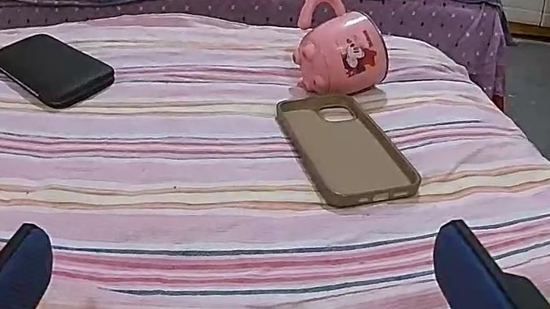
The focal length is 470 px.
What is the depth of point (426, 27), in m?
1.011
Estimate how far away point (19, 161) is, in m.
0.341
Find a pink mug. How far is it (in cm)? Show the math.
Location: (343, 54)
Endpoints: (300, 42), (384, 42)
Apparent size = 384 - 300 = 84 px
Actual size ≈ 8.2 cm
Depth = focal length * actual size / apparent size = 470 * 8.2 / 84 = 45.9 cm
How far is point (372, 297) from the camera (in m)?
0.232
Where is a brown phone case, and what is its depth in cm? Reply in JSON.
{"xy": [347, 157], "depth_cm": 35.8}
